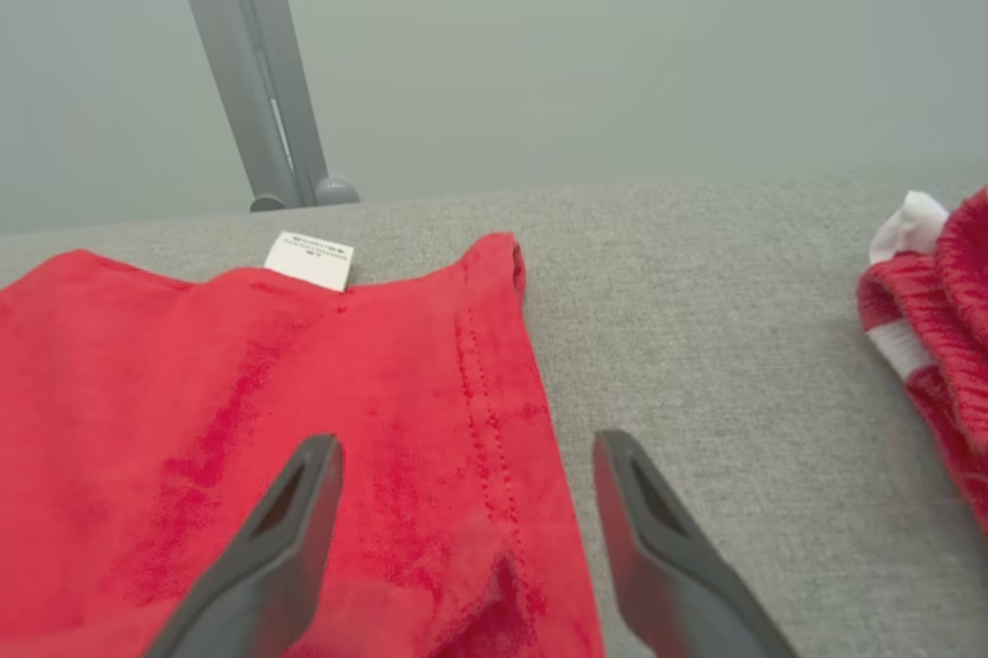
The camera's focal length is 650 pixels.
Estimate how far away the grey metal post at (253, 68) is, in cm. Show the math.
Real size ~ 7.3 cm
Opposite edges: (215, 81), (298, 55)
Size in the image = sqrt((298 - 215)**2 + (81 - 55)**2) = 87 px
Distance from the camera = focal length * real size / size in the image = 650 * 7.3 / 87 = 54.5 cm
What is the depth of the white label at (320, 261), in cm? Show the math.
Real size ~ 2.8 cm
Opposite edges: (271, 246), (348, 270)
Size in the image = sqrt((348 - 271)**2 + (270 - 246)**2) = 81 px
Distance from the camera = focal length * real size / size in the image = 650 * 2.8 / 81 = 22.5 cm
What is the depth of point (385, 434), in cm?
15.6
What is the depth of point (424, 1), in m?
0.494
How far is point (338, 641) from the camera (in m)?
0.116
